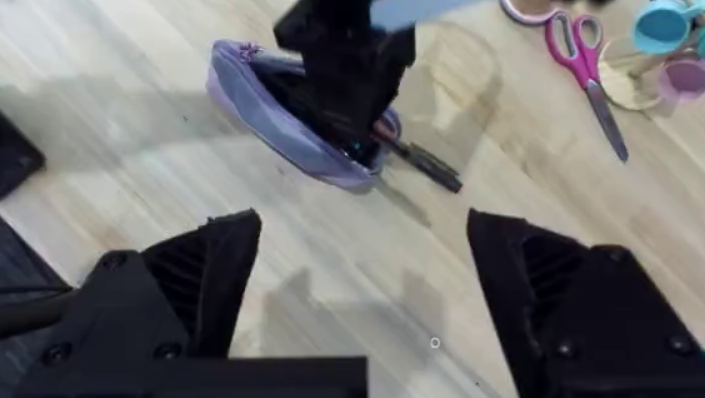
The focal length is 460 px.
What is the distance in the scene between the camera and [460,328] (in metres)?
0.522

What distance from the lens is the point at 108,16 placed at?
520 mm

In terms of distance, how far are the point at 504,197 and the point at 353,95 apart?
1.049ft

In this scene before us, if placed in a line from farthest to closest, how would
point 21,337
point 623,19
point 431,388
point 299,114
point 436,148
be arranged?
point 21,337
point 623,19
point 436,148
point 431,388
point 299,114

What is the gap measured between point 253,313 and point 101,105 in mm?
283

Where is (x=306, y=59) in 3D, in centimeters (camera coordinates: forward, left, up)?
(28.2, 2.8, 8.7)

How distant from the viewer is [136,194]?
1.637ft

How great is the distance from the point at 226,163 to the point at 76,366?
421 millimetres

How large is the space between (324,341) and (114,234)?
0.251m

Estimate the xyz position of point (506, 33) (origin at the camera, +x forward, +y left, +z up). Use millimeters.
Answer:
(579, -198, 213)

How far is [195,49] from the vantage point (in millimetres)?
527

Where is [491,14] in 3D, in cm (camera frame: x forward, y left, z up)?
(58.0, -17.9, 23.7)

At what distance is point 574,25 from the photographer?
0.584m

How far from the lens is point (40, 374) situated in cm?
10.8

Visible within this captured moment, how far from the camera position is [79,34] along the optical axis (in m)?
0.514

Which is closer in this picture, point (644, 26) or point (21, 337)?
point (644, 26)

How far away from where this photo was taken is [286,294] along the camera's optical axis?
0.504 meters

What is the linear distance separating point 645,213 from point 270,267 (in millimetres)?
465

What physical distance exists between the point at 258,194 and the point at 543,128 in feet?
1.174

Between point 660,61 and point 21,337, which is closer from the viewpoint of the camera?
point 660,61

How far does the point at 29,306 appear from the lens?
1.090ft

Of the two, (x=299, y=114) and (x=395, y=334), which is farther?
(x=395, y=334)

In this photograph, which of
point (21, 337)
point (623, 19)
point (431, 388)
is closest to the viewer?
point (431, 388)
